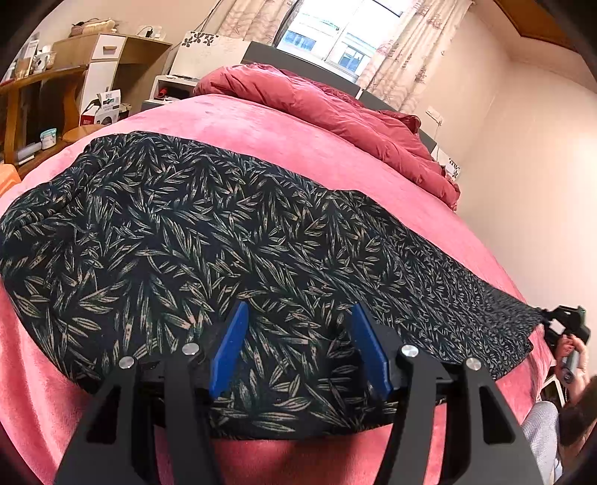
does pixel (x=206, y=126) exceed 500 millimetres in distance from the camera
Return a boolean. false
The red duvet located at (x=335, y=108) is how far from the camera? roughly 986 millimetres
